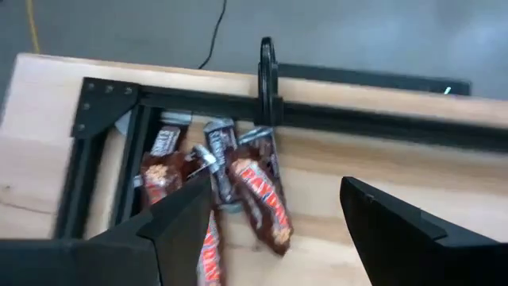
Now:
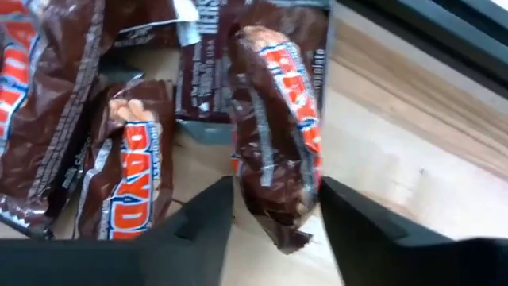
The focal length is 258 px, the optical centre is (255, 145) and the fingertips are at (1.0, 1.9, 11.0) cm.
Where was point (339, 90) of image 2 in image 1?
[292, 167]
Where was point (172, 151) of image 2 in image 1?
[219, 221]
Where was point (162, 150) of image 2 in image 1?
[215, 222]
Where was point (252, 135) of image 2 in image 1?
[248, 206]
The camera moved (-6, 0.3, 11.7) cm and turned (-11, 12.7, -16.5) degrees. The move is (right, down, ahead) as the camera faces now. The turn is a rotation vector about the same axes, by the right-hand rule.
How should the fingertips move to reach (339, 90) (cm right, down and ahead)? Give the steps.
Same point in image 1: (292, 167)
Lens distortion: small
With the camera's turn undone = (292, 167) rotated by (11, -12.7, 16.5) degrees = (235, 119)
Parallax in x = 235 - 339 = -104 px
Pixels from centre = 235 - 255 = -20 px
Depth = (focal length * move right - pixels from centre * move ahead) / parallax = (258 * (-6) - (-20) * 11.7) / (-104) = (-1548 - (-234)) / (-104) = -1314 / (-104) = 12.6 cm
Right of the camera = (x - centre x) * depth / focal length = (339 - 255) * 12.6 / 258 = 4.1 cm
Down from the camera = (y - centre y) * depth / focal length = (90 - 145) * 12.6 / 258 = -2.7 cm
Offset = (right, down, depth) - fingertips = (4.1, -2.7, 12.6) - (1.0, 1.9, 11.0) = (3.1, -4.6, 1.6) cm
Would the fingertips close on that exact spot? no
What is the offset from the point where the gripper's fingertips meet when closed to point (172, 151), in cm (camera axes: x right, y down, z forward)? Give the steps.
Same point in image 1: (219, 221)
Lens distortion: small, but the shift is too small to rely on once the turn is undone
Estimated depth: about 10.6 cm
Right of the camera = (x - centre x) * depth / focal length = (172 - 255) * 10.6 / 258 = -3.4 cm
Down from the camera = (y - centre y) * depth / focal length = (151 - 145) * 10.6 / 258 = 0.2 cm
Offset = (right, down, depth) - fingertips = (-3.4, 0.2, 10.6) - (1.0, 1.9, 11.0) = (-4.4, -1.7, -0.4) cm
Would the fingertips close on that exact spot? maybe
